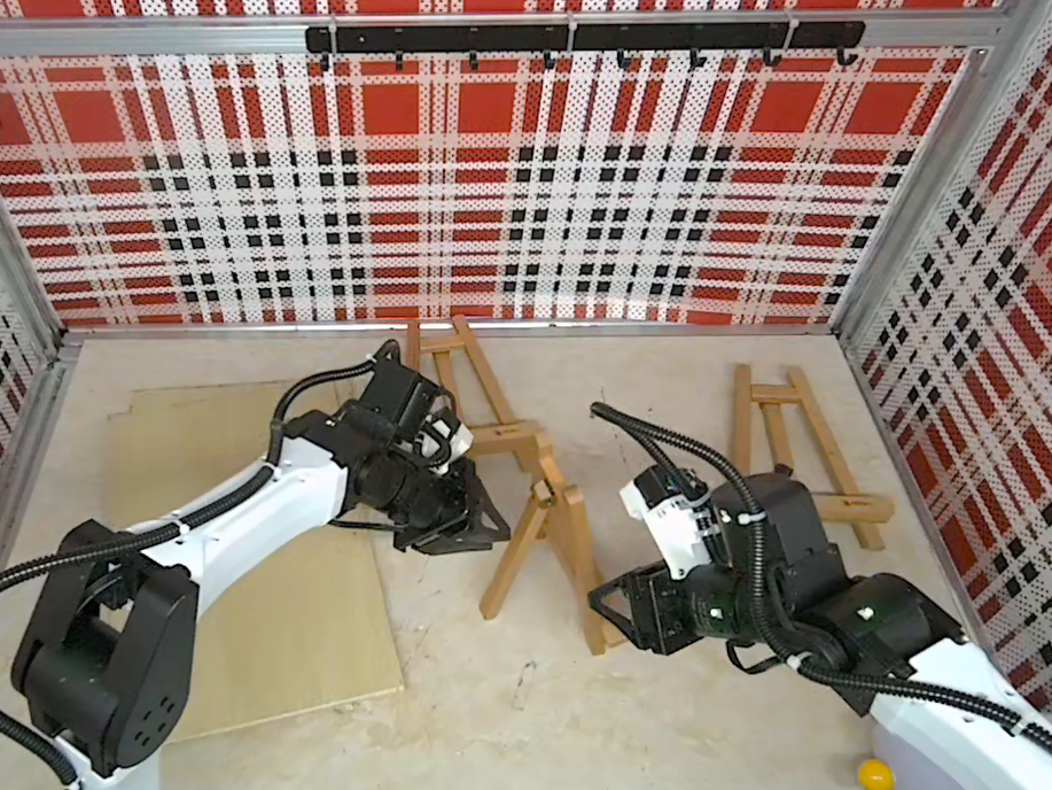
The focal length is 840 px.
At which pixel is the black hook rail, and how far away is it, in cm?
(397, 37), 89.8 cm
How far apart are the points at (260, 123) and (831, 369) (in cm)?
85.7
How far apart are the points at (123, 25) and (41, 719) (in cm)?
73.2
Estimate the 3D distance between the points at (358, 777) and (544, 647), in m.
0.242
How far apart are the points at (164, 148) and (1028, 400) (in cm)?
103.7
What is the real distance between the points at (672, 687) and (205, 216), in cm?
82.3
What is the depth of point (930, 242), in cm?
108.3
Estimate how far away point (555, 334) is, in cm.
129.2
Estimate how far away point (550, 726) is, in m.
0.872
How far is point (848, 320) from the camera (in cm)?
122.7
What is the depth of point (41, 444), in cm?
113.4
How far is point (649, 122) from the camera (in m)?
1.030
